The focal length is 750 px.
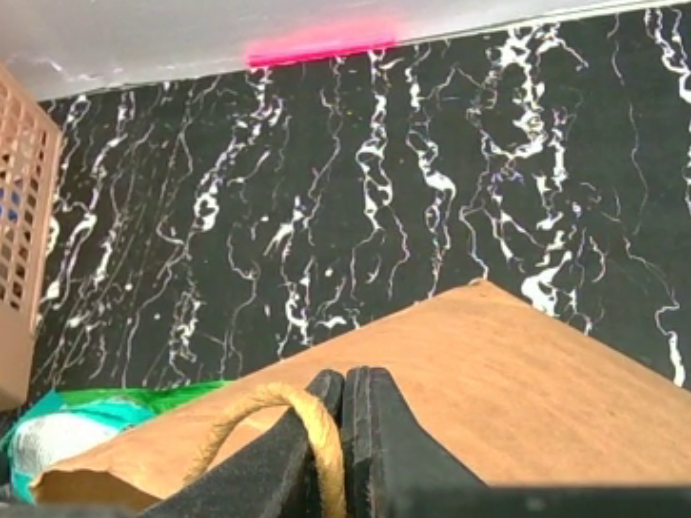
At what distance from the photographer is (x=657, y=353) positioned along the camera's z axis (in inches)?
19.68

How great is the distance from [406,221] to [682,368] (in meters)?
0.245

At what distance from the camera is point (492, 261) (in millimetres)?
578

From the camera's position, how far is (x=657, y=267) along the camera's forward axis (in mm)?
534

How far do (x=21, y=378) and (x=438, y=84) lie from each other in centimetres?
44.8

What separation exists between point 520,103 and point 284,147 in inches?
8.64

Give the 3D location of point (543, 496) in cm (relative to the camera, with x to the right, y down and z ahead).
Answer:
(0.9, 1.1, 3.3)

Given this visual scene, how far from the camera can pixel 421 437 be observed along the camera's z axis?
0.346 ft

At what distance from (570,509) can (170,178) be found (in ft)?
2.390

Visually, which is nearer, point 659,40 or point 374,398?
point 374,398

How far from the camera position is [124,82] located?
836 millimetres

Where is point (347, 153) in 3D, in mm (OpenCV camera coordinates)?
(3, -94, 683)

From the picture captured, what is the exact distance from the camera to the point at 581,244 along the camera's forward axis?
0.563 meters

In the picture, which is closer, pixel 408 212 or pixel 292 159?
pixel 408 212

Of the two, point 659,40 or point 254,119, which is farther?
point 254,119

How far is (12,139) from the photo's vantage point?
732mm

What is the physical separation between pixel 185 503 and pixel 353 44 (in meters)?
0.716

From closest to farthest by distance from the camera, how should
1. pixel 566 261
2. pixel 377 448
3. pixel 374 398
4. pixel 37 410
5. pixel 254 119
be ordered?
1. pixel 377 448
2. pixel 374 398
3. pixel 566 261
4. pixel 37 410
5. pixel 254 119

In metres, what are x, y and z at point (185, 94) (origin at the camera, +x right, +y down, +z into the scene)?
(-0.165, -0.170, 0.796)

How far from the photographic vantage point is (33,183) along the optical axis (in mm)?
748

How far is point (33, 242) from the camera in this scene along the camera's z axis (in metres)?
0.720

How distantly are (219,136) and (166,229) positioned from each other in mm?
111

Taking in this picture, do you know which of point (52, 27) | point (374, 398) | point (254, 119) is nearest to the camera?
point (374, 398)
